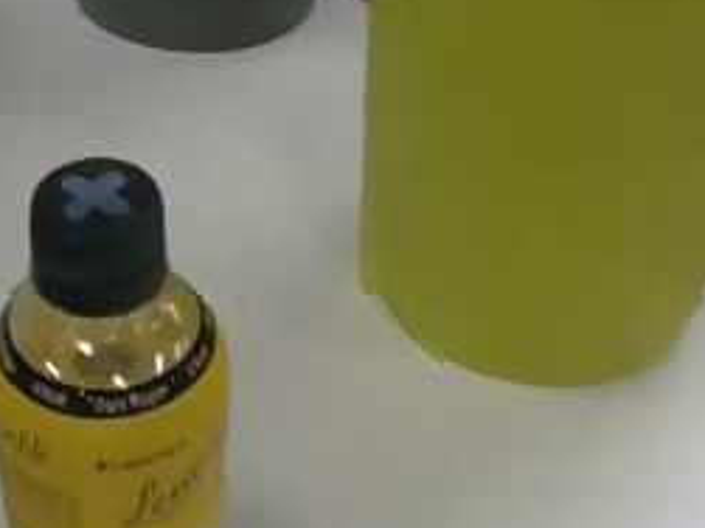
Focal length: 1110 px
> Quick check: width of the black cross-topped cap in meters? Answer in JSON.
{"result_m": 0.029}
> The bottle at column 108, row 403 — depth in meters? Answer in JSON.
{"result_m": 0.257}
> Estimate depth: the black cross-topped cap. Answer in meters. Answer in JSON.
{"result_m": 0.237}
